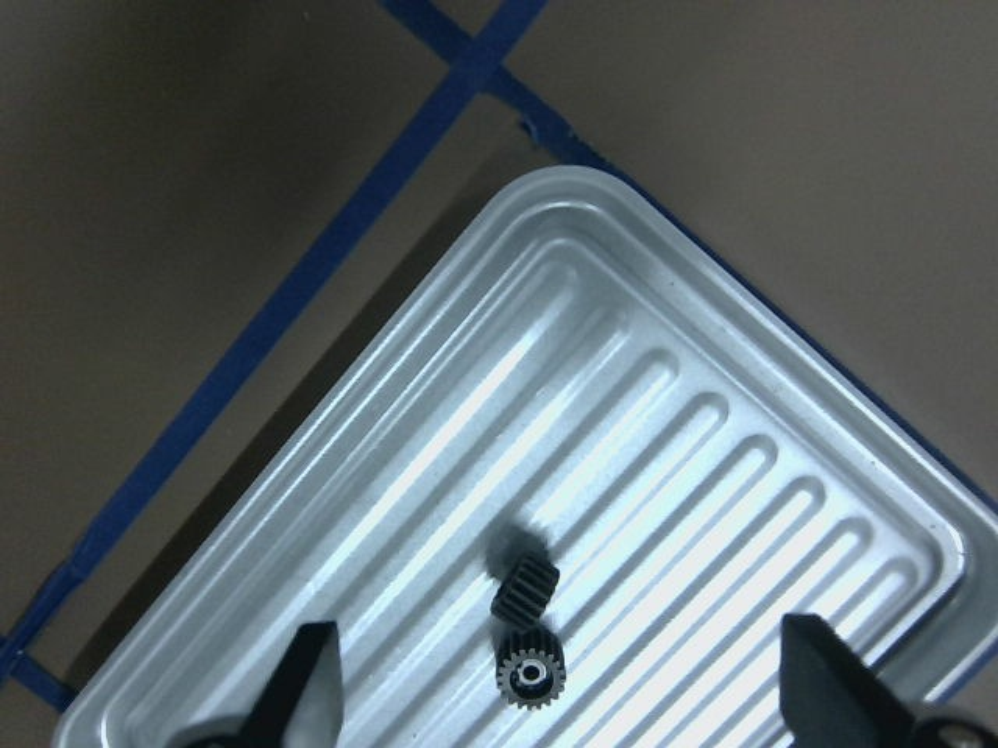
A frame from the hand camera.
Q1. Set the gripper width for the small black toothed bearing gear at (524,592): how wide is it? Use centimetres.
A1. 1.4 cm

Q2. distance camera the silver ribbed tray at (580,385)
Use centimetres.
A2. 21.6 cm

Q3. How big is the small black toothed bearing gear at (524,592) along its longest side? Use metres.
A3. 0.021 m

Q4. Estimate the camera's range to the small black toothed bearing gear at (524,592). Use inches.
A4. 8.5 in

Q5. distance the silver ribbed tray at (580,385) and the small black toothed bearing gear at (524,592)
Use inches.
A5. 2.5 in

